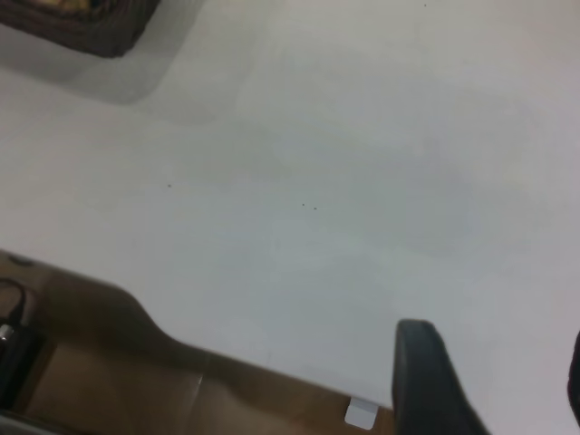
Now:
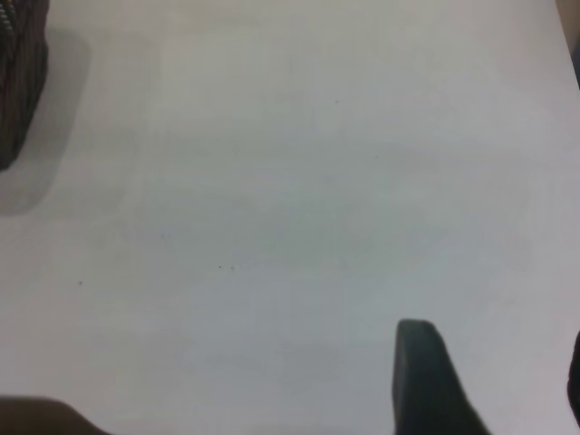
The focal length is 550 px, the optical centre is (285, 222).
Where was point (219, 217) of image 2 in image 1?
[315, 152]
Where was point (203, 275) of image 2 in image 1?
[286, 207]
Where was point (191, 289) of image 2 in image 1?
[272, 217]
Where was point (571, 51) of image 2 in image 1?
out of view
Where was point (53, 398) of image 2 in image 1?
[125, 286]
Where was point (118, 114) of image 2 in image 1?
[238, 25]
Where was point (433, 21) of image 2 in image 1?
out of view
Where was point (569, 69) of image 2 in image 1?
out of view
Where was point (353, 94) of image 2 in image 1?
[485, 55]
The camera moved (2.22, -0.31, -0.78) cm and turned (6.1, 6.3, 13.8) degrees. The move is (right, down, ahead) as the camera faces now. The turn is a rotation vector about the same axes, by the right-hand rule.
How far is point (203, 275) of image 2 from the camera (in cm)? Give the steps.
In image 1: (286, 207)
Lens distortion: small
With the camera's turn undone = (286, 207) rotated by (-6.1, -6.3, -13.8) degrees = (229, 273)
Shift in x = 229 - 203 = 26 px
Pixels from centre = 229 - 285 = -56 px
Depth = (focal length * move right - pixels from centre * move ahead) / shift = (550 * 2.22 - (-56) * (-0.78)) / 26 = (1221 - 43.68) / 26 = 1177.32 / 26 = 45.3 cm
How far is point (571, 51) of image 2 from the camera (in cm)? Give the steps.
In image 1: out of view, so can't triangulate
Depth by eye: about 58.5 cm
